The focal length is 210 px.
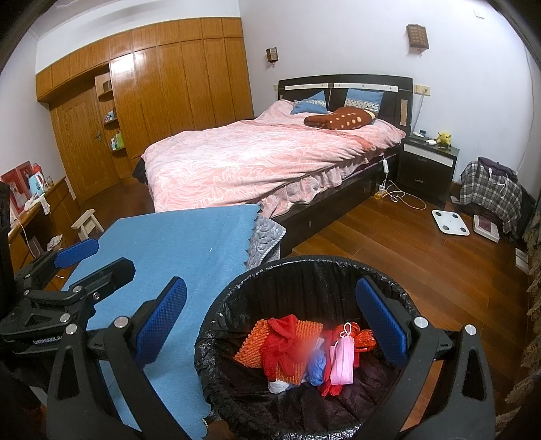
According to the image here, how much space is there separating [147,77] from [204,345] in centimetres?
340.5

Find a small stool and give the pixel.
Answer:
(88, 222)

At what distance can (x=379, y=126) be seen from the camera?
148.9 cm

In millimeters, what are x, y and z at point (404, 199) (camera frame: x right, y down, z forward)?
(1086, -183, 1442)

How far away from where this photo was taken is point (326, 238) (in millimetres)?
1209

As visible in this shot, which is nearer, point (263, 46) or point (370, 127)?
point (370, 127)

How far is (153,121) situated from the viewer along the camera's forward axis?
2.474 meters

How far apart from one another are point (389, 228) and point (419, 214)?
1.203 feet

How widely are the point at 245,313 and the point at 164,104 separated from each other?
3.273 meters

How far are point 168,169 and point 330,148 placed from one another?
86.1 cm

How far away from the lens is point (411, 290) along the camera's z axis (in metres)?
0.803

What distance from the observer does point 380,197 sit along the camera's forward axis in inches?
59.33

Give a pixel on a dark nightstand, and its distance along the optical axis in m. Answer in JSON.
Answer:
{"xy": [428, 169], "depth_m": 1.260}

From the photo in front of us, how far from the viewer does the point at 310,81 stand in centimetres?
213.9

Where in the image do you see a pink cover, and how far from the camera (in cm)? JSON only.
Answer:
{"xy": [264, 159], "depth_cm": 94.4}

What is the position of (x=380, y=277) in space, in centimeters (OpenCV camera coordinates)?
(19.3, 9.7, 32.3)

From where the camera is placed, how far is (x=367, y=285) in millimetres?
102

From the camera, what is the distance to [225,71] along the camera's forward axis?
274.6cm

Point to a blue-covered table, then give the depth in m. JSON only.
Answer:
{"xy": [176, 250], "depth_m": 0.482}

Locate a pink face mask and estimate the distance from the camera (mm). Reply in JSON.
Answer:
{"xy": [342, 362], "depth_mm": 277}

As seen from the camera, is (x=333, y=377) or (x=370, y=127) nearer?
(x=333, y=377)

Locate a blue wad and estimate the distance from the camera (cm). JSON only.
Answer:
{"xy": [318, 364], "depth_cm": 28.5}
